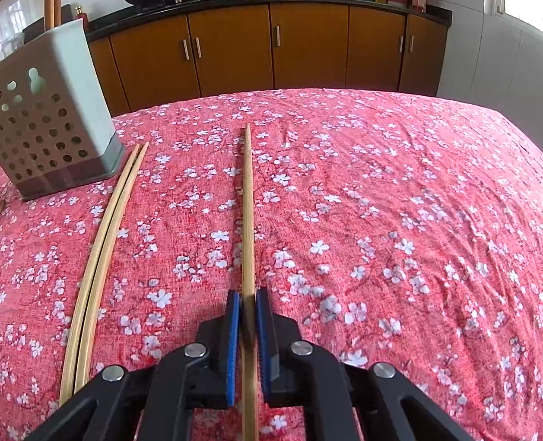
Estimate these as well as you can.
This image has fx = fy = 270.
d_depth(point column 275, row 28, point column 236, row 328) (mm):
938
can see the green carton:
false
holder pixel:
column 46, row 123
chopstick pixel:
column 248, row 209
